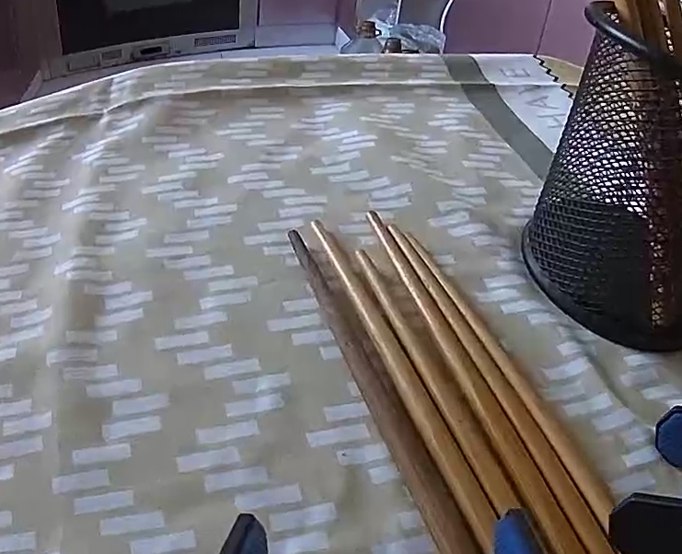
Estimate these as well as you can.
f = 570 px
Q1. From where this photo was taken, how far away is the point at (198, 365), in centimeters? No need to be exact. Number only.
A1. 16

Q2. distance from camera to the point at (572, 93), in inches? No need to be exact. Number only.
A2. 13

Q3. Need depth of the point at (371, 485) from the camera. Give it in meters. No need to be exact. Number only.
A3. 0.13

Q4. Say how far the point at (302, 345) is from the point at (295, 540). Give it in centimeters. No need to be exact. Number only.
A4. 6

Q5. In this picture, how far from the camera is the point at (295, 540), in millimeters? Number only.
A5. 122

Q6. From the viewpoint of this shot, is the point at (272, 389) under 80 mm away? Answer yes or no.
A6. No.

